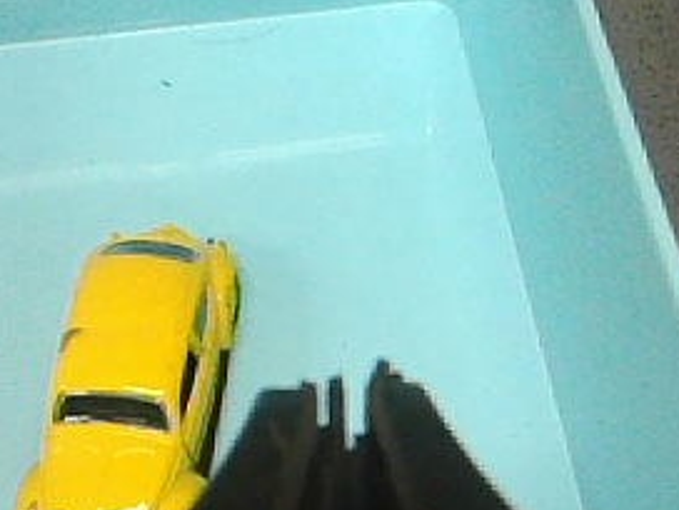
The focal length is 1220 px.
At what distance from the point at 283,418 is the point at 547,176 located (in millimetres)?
237

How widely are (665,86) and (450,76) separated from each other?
7.4 cm

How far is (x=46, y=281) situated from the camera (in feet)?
1.243

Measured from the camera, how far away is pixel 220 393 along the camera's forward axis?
13.89 inches

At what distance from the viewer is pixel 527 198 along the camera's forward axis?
36.3cm

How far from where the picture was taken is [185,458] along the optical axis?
0.321 meters

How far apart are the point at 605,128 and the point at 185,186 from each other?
0.509 ft

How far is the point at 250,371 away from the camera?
36.1 cm

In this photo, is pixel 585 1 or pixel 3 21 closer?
pixel 585 1

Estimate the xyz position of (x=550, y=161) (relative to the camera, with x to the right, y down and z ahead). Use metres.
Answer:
(0.058, -0.026, 0.336)

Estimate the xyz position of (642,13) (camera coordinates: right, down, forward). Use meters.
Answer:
(0.110, -0.087, 0.438)

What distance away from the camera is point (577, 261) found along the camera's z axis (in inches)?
12.60

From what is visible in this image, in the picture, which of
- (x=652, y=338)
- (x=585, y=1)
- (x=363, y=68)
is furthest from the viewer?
(x=363, y=68)

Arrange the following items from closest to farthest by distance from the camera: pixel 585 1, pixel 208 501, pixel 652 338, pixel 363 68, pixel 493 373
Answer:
pixel 208 501, pixel 652 338, pixel 585 1, pixel 493 373, pixel 363 68

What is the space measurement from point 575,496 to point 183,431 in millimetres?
108

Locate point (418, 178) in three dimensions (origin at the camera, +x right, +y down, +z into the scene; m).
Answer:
(0.026, -0.025, 0.396)

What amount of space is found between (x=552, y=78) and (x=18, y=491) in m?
0.177

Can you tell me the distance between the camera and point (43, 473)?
317 millimetres

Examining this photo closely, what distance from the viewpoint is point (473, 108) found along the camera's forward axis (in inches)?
16.16

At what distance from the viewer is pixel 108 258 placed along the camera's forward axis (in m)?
0.339

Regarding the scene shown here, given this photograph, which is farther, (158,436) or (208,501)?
(158,436)

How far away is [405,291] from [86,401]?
4.16 inches

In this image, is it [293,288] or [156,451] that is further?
[293,288]
